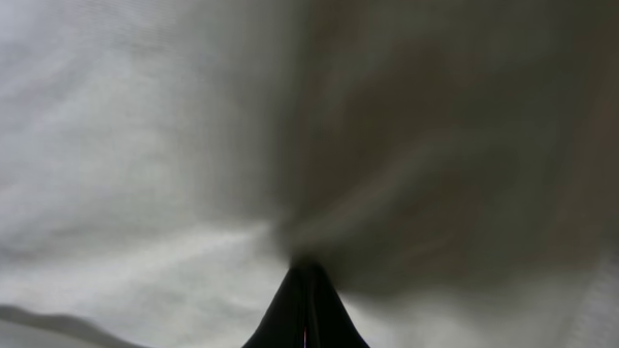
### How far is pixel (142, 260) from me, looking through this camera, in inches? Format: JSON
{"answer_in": 4.1}

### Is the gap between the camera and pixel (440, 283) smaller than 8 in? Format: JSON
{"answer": true}

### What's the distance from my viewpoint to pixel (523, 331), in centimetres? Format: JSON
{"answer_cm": 9.7}

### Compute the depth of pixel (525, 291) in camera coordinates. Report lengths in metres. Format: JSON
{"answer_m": 0.091}

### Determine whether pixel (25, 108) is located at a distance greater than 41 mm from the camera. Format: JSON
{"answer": true}

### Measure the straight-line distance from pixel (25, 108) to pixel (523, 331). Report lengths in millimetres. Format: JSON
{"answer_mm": 152}

